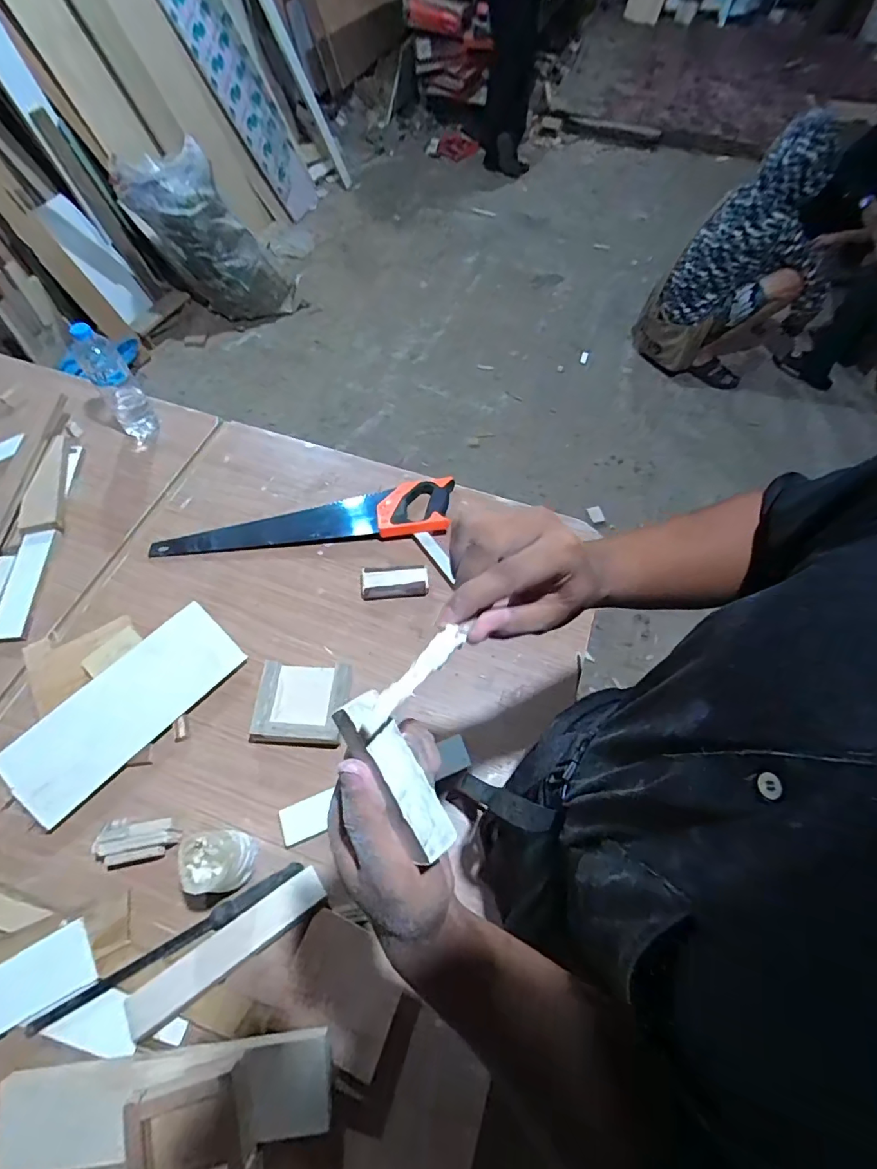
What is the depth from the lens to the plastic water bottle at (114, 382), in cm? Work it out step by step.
Opposite edges: (75, 322), (150, 440)
Physical size across the view ≈ 25.3 cm
Size in the image = √((150 − 75)² + (440 − 322)²) = 140 px
Focal length ≈ 500 px
Distance = focal length × physical size ÷ size in the image = 500 × 25.3 ÷ 140 = 90.4 cm
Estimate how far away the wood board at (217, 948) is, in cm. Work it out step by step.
Opposite edges: (128, 1026), (320, 878)
Physical size across the view ≈ 27.6 cm
Size in the image = √((320 − 128)² + (1026 − 878)²) = 242 px
Distance = focal length × physical size ÷ size in the image = 500 × 27.6 ÷ 242 = 57.0 cm
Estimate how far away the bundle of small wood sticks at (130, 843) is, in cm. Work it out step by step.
Opposite edges: (90, 849), (181, 831)
Physical size across the view ≈ 11.3 cm
Size in the image = √((181 − 90)² + (849 − 831)²) = 93 px
Distance = focal length × physical size ÷ size in the image = 500 × 11.3 ÷ 93 = 60.8 cm
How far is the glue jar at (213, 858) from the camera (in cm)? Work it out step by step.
Opposite edges: (177, 862), (255, 862)
Physical size across the view ≈ 9.0 cm
Size in the image = 255 − 177 = 78 px
Distance = focal length × physical size ÷ size in the image = 500 × 9.0 ÷ 78 = 57.7 cm
